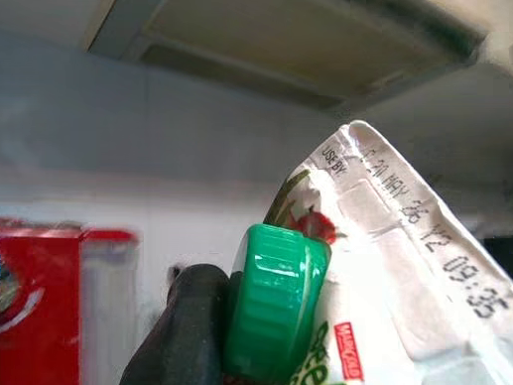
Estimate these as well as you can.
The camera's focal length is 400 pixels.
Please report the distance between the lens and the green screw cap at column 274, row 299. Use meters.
0.065 m or so.

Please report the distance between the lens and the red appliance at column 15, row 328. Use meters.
0.329 m or so.

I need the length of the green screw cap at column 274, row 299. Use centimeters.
Roughly 2.6 cm at its longest.

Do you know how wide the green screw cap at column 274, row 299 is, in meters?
About 0.014 m, judging by the image.

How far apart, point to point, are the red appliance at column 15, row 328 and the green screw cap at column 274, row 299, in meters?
Roughly 0.326 m in a straight line.

